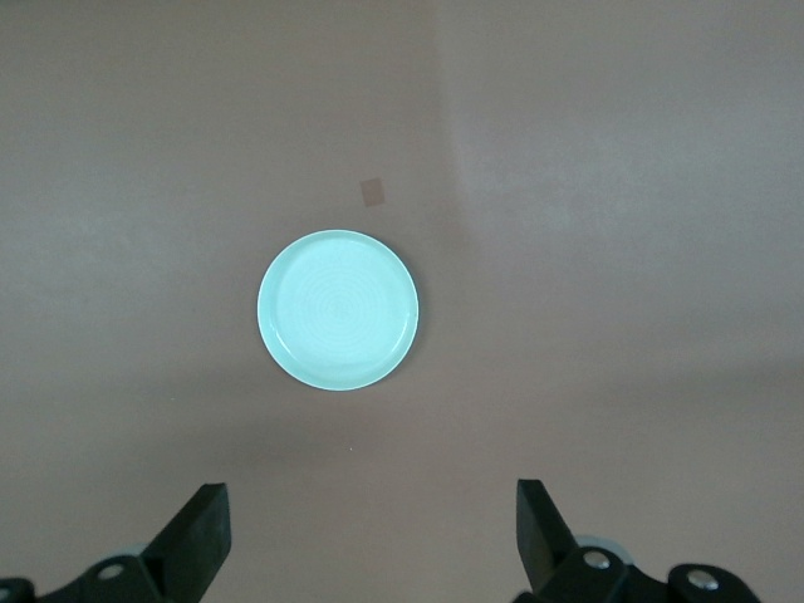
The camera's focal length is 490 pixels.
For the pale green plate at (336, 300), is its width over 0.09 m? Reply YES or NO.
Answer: YES
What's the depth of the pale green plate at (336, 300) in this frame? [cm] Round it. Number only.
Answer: 57
